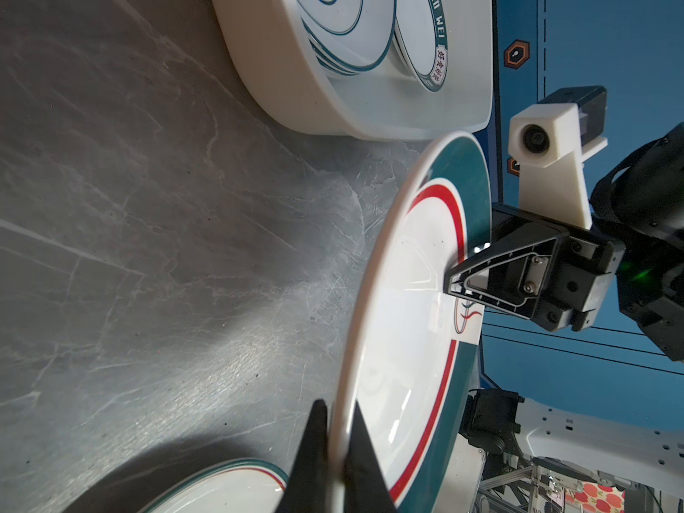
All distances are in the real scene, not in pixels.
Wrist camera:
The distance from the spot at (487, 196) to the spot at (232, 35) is 7.7 in.
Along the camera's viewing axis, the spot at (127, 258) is 6.5 in out.
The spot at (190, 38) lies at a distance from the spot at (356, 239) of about 9.1 in.
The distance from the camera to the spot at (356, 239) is 13.7 in.
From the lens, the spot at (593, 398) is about 27.8 in away.
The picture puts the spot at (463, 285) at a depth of 8.0 in.
